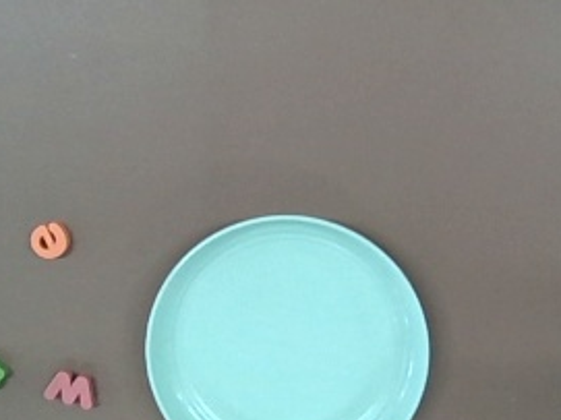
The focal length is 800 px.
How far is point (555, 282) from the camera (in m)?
0.577
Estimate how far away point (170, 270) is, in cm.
57.8
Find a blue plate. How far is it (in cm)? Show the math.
Position in the image: (288, 334)
Endpoints: (145, 350), (427, 350)
Span in the image = 427 − 145 = 282 px
Physical span ≈ 19.8 cm
Distance = focal length × physical span ÷ span in the image = 800 × 19.8 ÷ 282 = 56.2 cm
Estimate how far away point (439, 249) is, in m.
0.574
